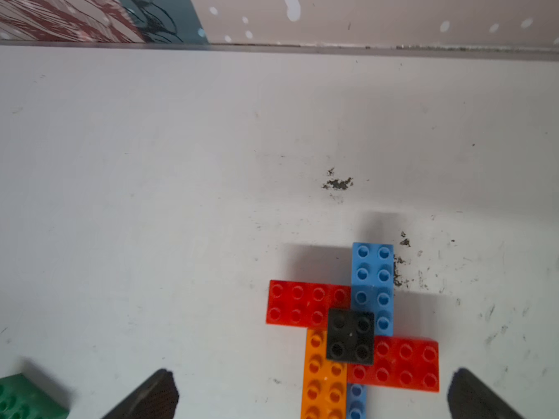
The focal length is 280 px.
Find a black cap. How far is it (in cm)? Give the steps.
Position in the image: (350, 336)
Opposite edges: (326, 335), (374, 338)
Span in pixels = sqrt((374 - 326)^2 + (338 - 335)^2) = 48 px
Physical span: about 3.1 cm
Depth = focal length * physical span / span in pixels = 280 * 3.1 / 48 = 18.1 cm
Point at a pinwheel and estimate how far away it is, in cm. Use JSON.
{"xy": [356, 369], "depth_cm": 19.7}
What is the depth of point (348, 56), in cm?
30.2
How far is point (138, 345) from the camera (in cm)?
25.7
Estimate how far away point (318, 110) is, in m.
0.291
